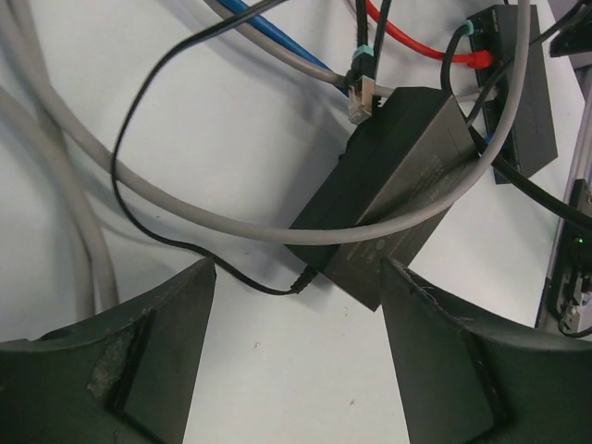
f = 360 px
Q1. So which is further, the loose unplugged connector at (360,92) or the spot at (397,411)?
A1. The spot at (397,411)

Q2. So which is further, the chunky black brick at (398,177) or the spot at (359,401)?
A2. The spot at (359,401)

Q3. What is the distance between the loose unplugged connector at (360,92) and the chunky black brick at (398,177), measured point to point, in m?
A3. Approx. 0.049 metres

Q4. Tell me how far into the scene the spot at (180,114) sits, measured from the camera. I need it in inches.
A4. Approx. 6.5 inches

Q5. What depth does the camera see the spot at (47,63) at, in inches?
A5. Approx. 5.3 inches

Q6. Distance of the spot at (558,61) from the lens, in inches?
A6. Approx. 18.5 inches

